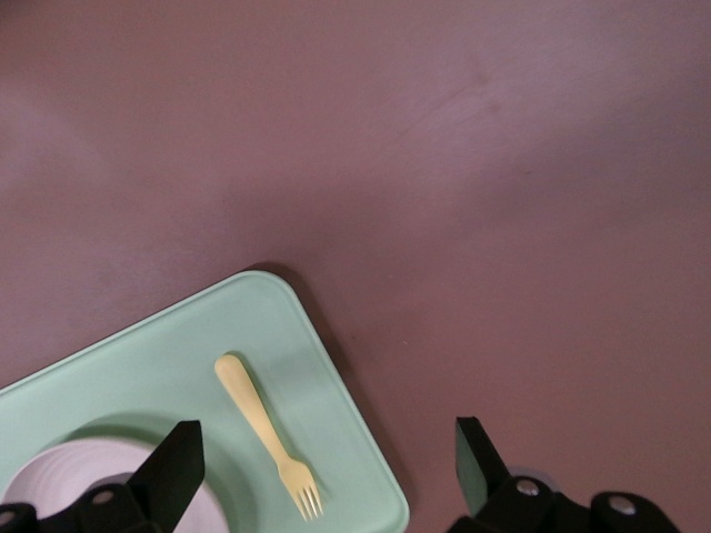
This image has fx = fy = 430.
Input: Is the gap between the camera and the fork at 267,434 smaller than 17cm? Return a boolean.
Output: False
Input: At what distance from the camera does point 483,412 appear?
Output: 35.3cm.
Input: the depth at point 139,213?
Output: 32.6cm.
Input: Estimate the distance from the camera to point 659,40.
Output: 28.7cm.
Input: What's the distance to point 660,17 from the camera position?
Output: 28.4cm.
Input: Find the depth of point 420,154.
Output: 30.9cm.
